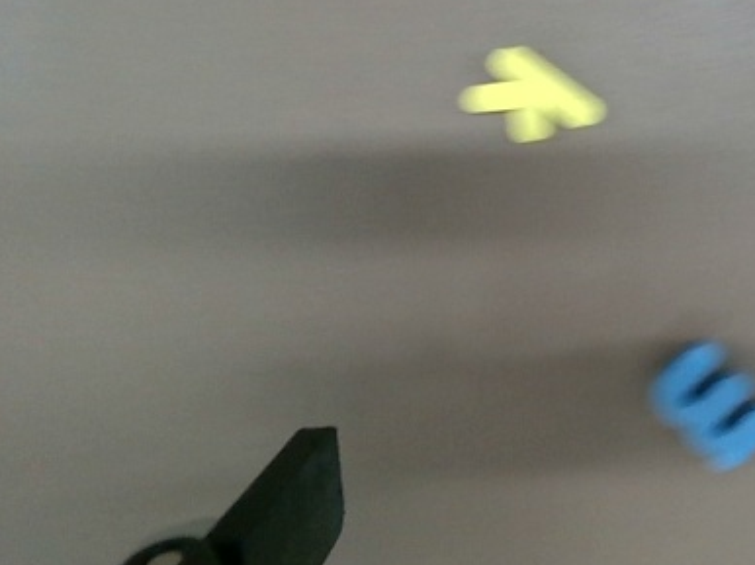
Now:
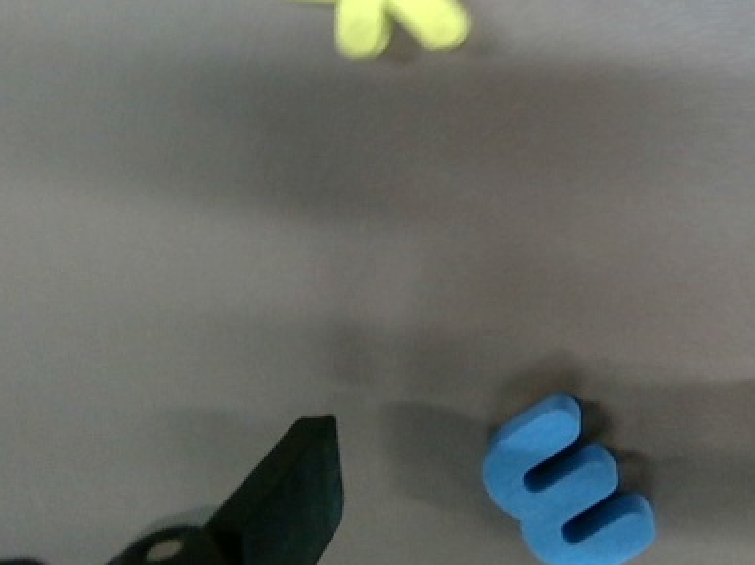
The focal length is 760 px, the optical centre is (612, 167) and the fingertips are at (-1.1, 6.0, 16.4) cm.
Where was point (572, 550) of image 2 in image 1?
[719, 444]
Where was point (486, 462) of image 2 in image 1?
[652, 391]
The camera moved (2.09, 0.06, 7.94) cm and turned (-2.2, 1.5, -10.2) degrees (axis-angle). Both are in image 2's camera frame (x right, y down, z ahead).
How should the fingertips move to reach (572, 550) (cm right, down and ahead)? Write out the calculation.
Match in image 1: (719, 444)
Lens distortion: small
Without the rotation = (719, 444) rotated by (2.2, -1.5, 10.2) degrees = (650, 423)
Parallax in y = 423 − 550 = -127 px
Pixels from centre = 423 − 167 = 256 px
Depth = (focal length × move down − pixels from centre × move ahead) ÷ parallax = (760 × 0.06 − 256 × 7.94) ÷ (-127) = (45.6 − 2032.64) ÷ (-127) = -1987.04 ÷ (-127) = 15.6 cm
Right of the camera = (x − centre x) × depth ÷ focal length = (572 − 612) × 15.6 ÷ 760 = -0.8 cm
Down from the camera = (y − centre y) × depth ÷ focal length = (550 − 167) × 15.6 ÷ 760 = 7.9 cm
Offset = (right, down, depth) − fingertips = (-0.8, 7.9, 15.6) − (-1.1, 6.0, 16.4) = (0.3, 1.9, -0.8) cm
Is that point where the fingertips would close? no
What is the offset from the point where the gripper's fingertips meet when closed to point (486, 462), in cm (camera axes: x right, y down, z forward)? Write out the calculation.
Match in image 1: (652, 391)
Lens distortion: small
Without the rotation = (652, 391) rotated by (2.2, -1.5, 10.2) degrees = (595, 361)
Parallax in x = 595 − 486 = 109 px
Pixels from centre = 595 − 612 = -17 px
Depth = (focal length × move right − pixels from centre × move ahead) ÷ parallax = (760 × 2.09 − (-17) × 7.94) ÷ 109 = (1588.4 − (-134.98)) ÷ 109 = 1723.38 ÷ 109 = 15.8 cm
Right of the camera = (x − centre x) × depth ÷ focal length = (486 − 612) × 15.8 ÷ 760 = -2.6 cm
Down from the camera = (y − centre y) × depth ÷ focal length = (462 − 167) × 15.8 ÷ 760 = 6.1 cm
Offset = (right, down, depth) − fingertips = (-2.6, 6.1, 15.8) − (-1.1, 6.0, 16.4) = (-1.5, 0.1, -0.6) cm
Is that point where the fingertips would close? yes
